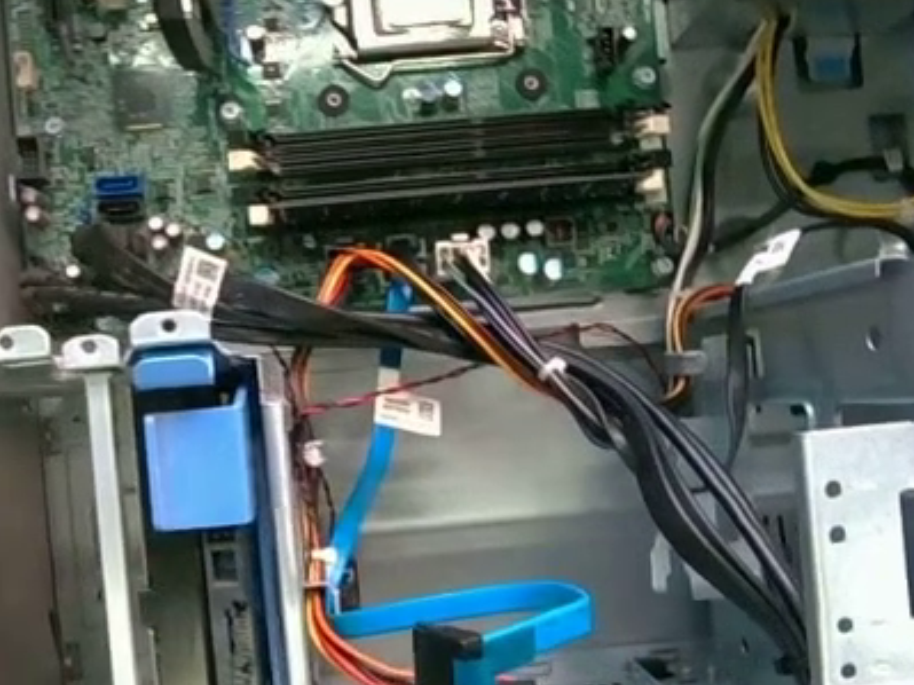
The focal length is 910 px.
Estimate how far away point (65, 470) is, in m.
0.35
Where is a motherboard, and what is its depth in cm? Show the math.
Pixel: (289, 53)
Edges: (12, 73), (663, 73)
Size in the image = 663 - 12 = 651 px
Real size: about 24.2 cm
Depth = focal length * real size / size in the image = 910 * 24.2 / 651 = 33.8 cm
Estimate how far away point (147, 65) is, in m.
0.34
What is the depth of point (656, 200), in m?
0.34
